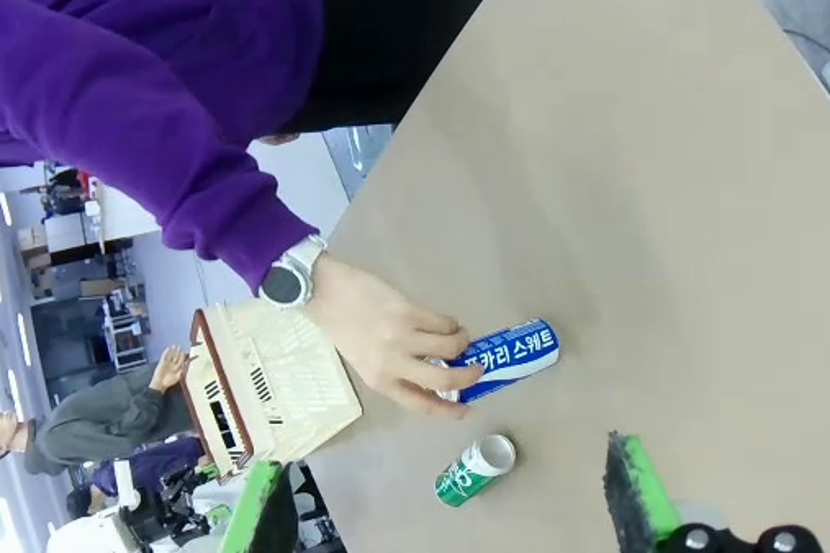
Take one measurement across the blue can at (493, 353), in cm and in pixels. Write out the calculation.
Actual size ~ 4.7 cm
Endpoints: (486, 337), (507, 383)
Apparent size = sqrt((507 - 486)**2 + (383 - 337)**2) = 51 px
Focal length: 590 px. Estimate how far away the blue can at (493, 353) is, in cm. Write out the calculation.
Depth = focal length * actual size / apparent size = 590 * 4.7 / 51 = 54.4 cm
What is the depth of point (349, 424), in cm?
101.8
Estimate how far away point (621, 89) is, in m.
0.454
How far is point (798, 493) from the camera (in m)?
0.399
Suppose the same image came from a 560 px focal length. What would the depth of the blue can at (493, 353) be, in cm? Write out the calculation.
Depth = focal length * actual size / apparent size = 560 * 4.7 / 51 = 51.6 cm
